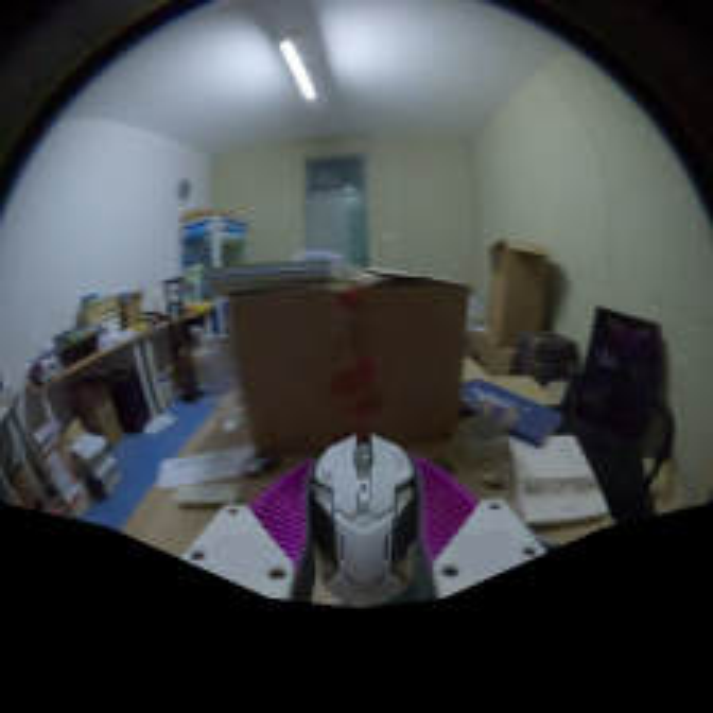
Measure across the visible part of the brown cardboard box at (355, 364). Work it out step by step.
True size ≈ 38.9 cm
Endpoints: (241, 378), (459, 353)
Size in pixels = √((459 - 241)² + (378 - 353)²) = 219 px
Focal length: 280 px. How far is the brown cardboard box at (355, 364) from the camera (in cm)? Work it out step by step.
Depth = focal length · true size / size in pixels = 280 · 38.9 / 219 = 49.7 cm
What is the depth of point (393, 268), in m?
3.539
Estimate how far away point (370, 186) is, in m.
3.243
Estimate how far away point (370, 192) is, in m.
3.269
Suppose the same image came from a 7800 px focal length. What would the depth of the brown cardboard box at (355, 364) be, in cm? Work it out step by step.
Depth = focal length · true size / size in pixels = 7800 · 38.9 / 219 = 1385.5 cm
